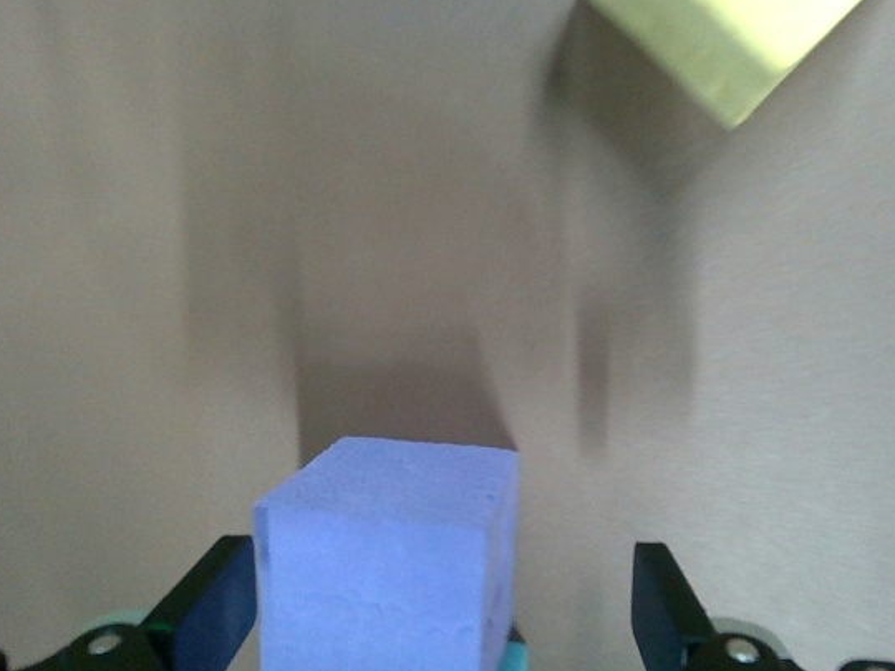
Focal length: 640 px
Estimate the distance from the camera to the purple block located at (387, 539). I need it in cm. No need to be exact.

Roughly 15 cm.

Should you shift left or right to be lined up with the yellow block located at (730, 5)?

Right, I think.

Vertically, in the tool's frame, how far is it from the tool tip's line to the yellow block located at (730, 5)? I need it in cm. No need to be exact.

Go 12 cm up.

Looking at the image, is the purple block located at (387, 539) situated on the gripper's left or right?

Looks like left.

